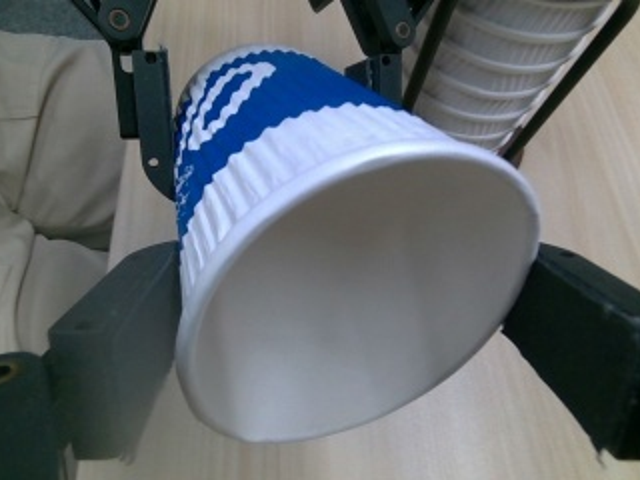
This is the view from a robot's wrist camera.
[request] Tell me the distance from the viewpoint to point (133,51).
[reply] 11.1 cm.
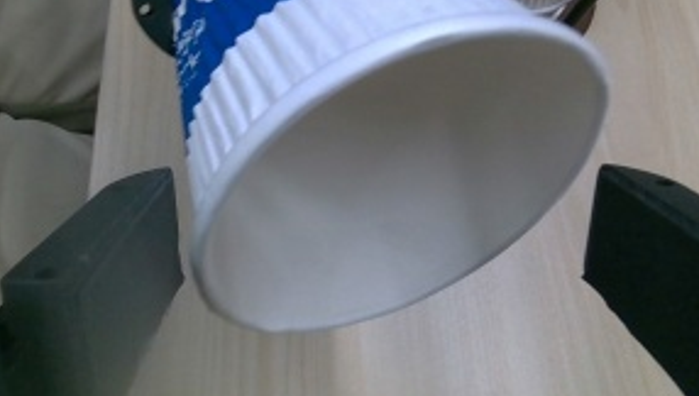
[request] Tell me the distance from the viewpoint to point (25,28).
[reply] 34.5 cm.
